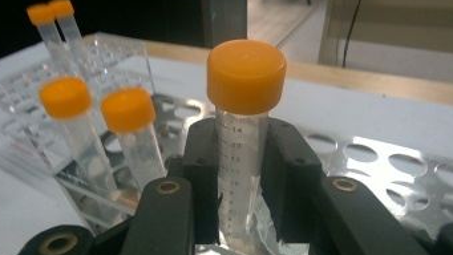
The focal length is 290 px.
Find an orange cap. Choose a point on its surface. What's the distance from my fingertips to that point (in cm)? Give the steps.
Where the fingertips would meet: at (241, 162), depth ≈ 11.2 cm
Orange cap: at (243, 80), depth ≈ 6.2 cm
Ahead = object depth − fingertip depth = 6.2 − 11.2 = -5.0 cm
Right of the fingertips ≈ -0.3 cm
Down from the fingertips ≈ -2.1 cm
Straight-line distance = √(ahead² + right² + down²) = √((-5.0)² + (-0.3)² + (-2.1)²) = 5.4 cm
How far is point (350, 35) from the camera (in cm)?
132.0
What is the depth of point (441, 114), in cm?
30.6
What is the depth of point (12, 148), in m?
0.287
